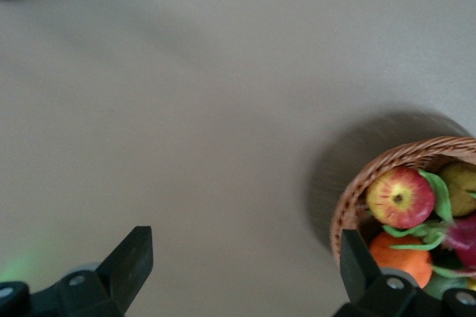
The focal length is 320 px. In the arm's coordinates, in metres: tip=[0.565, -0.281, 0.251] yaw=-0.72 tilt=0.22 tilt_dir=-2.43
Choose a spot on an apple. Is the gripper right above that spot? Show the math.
Apple: pixel (401, 196)
Going straight down, the gripper lands at: (264, 114)
Error right in the picture ≈ 0.152 m
Error up in the picture ≈ -0.076 m
Picture right, in the arm's axes = (cos(yaw), sin(yaw)) = (cos(-0.72), sin(-0.72)) = (0.752, -0.659)
Picture up, in the arm's axes = (-sin(yaw), cos(yaw)) = (0.659, 0.752)
Move = error right × picture right + error up × picture up = 0.152 × (0.752, -0.659) + (-0.076) × (0.659, 0.752) = (0.064, -0.157) m
New position = tip + move = (0.565, -0.281) + (0.064, -0.157) = (0.629, -0.438) m
Length of the move = √(0.064² + (-0.157)²) = 0.170 m
Lined up (within 0.02 m)? 0.170 ≥ 0.02, so no
